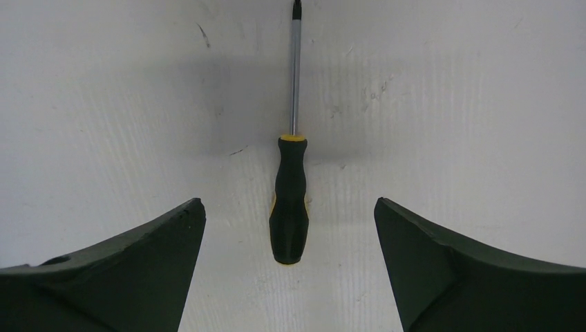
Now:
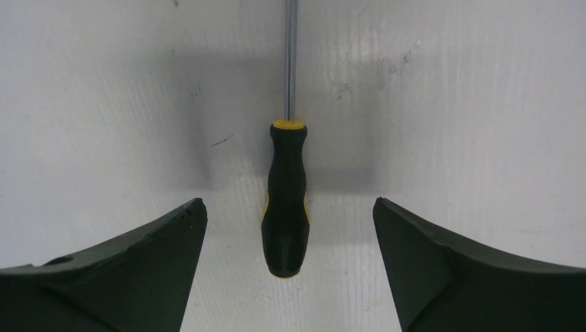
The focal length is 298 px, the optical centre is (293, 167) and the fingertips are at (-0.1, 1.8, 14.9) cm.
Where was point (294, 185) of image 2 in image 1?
[297, 186]
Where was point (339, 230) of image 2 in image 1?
[333, 228]
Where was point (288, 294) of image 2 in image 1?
[289, 286]
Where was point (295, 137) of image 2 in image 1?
[298, 147]
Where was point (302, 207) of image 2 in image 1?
[303, 206]
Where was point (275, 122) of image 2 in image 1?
[282, 136]
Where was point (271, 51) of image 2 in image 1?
[279, 82]
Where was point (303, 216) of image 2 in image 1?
[303, 212]
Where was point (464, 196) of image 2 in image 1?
[434, 197]
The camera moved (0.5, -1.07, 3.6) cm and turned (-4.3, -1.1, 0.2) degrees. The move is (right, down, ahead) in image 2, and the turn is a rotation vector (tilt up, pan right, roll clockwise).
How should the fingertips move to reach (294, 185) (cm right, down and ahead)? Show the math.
In image 1: (297, 186)
Lens distortion: small
Corrected for the turn = (297, 186) rotated by (4.3, 1.1, -0.2) degrees = (303, 164)
Shift in y = 164 − 185 = -21 px
Pixels from centre = 164 − 167 = -3 px
Depth = (focal length × move down − pixels from centre × move ahead) / shift = (298 × (-1.07) − (-3) × 3.6) / (-21) = (-318.86 − (-10.8)) / (-21) = -308.06 / (-21) = 14.7 cm
Right of the camera = (x − centre x) × depth / focal length = (294 − 293) × 14.7 / 298 = 0.0 cm
Down from the camera = (y − centre y) × depth / focal length = (185 − 167) × 14.7 / 298 = 0.9 cm
From the fingertips = (right, down, depth) − fingertips = (0.0, 0.9, 14.7) − (-0.1, 1.8, 14.9) = (0.1, -0.9, -0.2) cm
If I closed now, would that point be between the fingertips? maybe
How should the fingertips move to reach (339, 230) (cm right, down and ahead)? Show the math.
In image 1: (333, 228)
Lens distortion: small
Corrected for the turn = (333, 228) rotated by (4.3, 1.1, -0.2) degrees = (338, 205)
Shift in y = 205 − 230 = -25 px
Pixels from centre = 205 − 167 = 38 px
Depth = (focal length × move down − pixels from centre × move ahead) / shift = (298 × (-1.07) − 38 × 3.6) / (-25) = (-318.86 − 136.8) / (-25) = -455.66 / (-25) = 18.2 cm
Right of the camera = (x − centre x) × depth / focal length = (339 − 293) × 18.2 / 298 = 2.8 cm
Down from the camera = (y − centre y) × depth / focal length = (230 − 167) × 18.2 / 298 = 3.8 cm
From the fingertips = (right, down, depth) − fingertips = (2.8, 3.8, 18.2) − (-0.1, 1.8, 14.9) = (2.9, 2.0, 3.3) cm
If I closed now, would that point be between the fingertips? no
